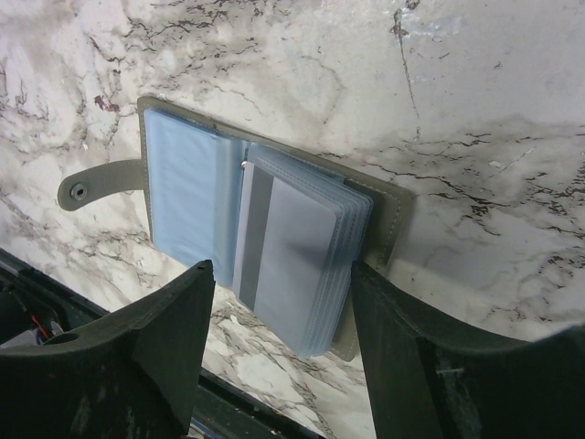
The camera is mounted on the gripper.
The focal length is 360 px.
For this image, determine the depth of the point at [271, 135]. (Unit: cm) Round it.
17 cm
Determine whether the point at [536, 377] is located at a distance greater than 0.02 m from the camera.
yep
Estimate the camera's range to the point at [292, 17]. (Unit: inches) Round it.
6 in
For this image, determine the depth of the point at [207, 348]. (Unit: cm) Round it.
28 cm
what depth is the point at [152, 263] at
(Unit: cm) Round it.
28 cm
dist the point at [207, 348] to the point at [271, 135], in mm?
190 mm
